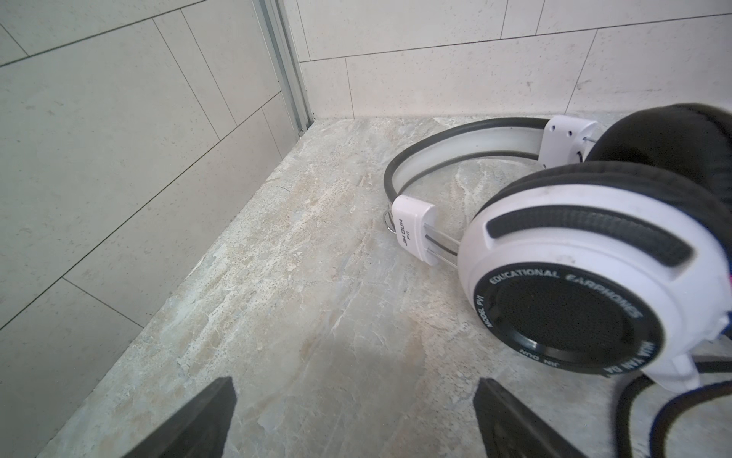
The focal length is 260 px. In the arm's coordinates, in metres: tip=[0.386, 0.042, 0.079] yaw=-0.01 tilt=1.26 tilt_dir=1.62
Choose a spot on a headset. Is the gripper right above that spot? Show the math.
Headset: at (593, 255)
Spot straight below the gripper: (372, 435)
Offset right in the image ≈ 0.094 m
Offset up in the image ≈ 0.032 m
Image right, in the arm's axes = (cos(yaw), sin(yaw)) = (cos(-0.01), sin(-0.01)) = (1.000, -0.010)
Image up, in the arm's axes = (-sin(yaw), cos(yaw)) = (0.010, 1.000)
Move = offset right × image right + offset up × image up = 0.094 × (1.000, -0.010) + 0.032 × (0.010, 1.000) = (0.094, 0.031) m
Goal = tip + move = (0.386, 0.042) + (0.094, 0.031) = (0.480, 0.073) m
Distance to move = √(0.094² + 0.031²) = 0.099 m
Lined up (within 0.02 m)? 0.099 ≥ 0.02, so no
